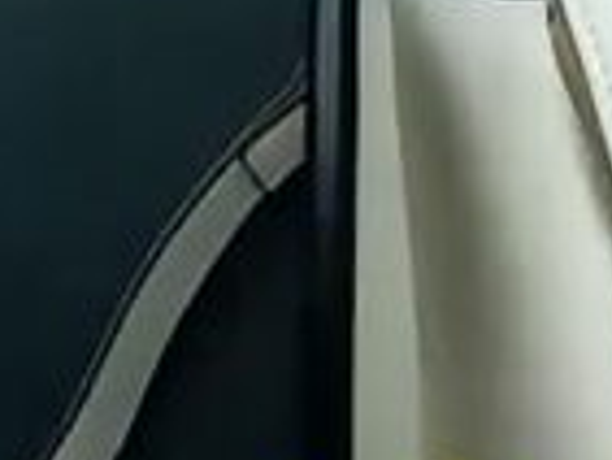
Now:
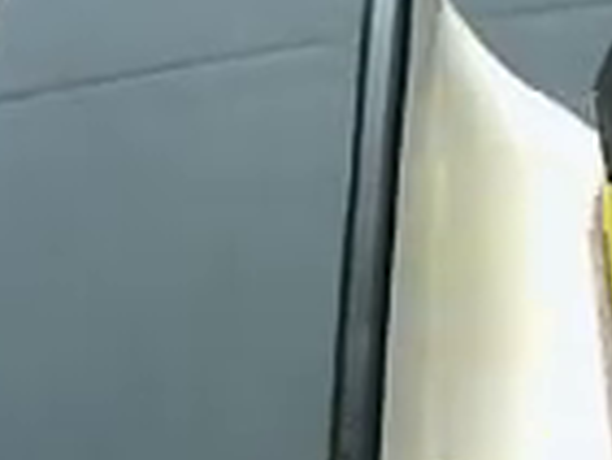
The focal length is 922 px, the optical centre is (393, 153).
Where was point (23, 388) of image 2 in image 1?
out of view
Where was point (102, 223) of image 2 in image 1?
out of view
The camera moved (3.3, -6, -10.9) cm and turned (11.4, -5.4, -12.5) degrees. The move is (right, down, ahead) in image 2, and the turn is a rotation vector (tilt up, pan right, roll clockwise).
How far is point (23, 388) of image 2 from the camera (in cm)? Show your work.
In image 1: out of view, so can't triangulate
Estimated depth ≈ 35.5 cm
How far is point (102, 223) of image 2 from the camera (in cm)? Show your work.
In image 1: out of view, so can't triangulate
Estimated depth ≈ 42.3 cm
